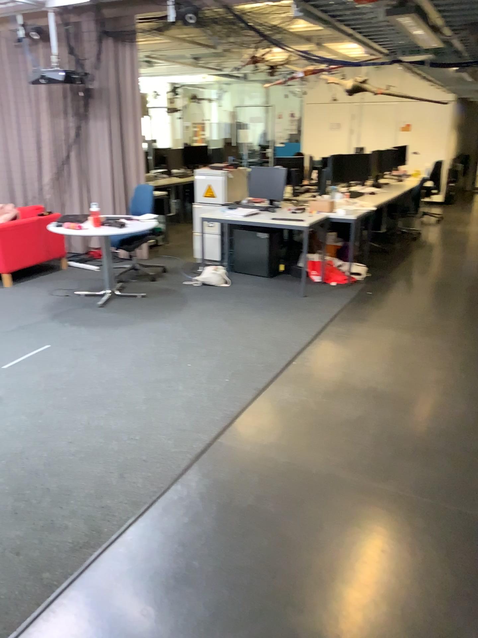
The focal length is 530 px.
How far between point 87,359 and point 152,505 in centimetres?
170

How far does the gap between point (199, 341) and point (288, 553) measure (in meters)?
2.21

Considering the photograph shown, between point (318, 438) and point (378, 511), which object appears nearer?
point (378, 511)

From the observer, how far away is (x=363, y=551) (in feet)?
6.82

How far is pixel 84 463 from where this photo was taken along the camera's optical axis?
260 centimetres

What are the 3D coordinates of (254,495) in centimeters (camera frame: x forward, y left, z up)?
(239, -7, -83)

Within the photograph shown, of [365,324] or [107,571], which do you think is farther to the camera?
[365,324]

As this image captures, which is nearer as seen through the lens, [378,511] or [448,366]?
[378,511]

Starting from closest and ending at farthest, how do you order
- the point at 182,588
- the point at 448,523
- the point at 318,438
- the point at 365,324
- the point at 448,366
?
the point at 182,588, the point at 448,523, the point at 318,438, the point at 448,366, the point at 365,324

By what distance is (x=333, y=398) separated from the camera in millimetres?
3248

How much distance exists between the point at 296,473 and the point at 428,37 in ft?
9.34

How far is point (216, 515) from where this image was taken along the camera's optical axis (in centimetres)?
226

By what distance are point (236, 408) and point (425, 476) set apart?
3.64 ft

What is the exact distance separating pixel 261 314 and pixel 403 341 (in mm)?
1237

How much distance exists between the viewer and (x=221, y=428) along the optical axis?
2922mm

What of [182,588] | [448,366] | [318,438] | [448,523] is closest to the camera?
[182,588]

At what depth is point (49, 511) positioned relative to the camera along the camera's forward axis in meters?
2.28

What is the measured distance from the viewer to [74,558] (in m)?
2.03

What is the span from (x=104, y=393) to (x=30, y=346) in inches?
41.2

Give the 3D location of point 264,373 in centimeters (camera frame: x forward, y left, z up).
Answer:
(356, -17, -42)

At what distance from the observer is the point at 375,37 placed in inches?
142

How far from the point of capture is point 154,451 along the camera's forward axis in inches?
107

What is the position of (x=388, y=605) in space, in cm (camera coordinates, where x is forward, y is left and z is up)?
(184, -52, -102)
